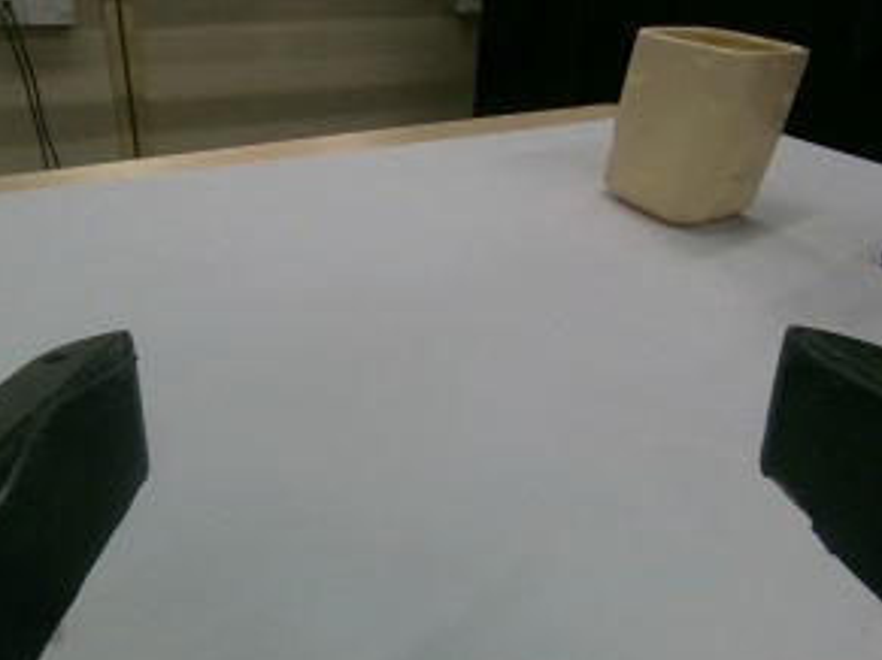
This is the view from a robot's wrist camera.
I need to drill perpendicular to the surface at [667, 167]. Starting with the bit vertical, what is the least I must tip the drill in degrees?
87°.

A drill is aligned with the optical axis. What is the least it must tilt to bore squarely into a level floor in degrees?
57°.

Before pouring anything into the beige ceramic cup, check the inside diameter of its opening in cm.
8.2 centimeters.

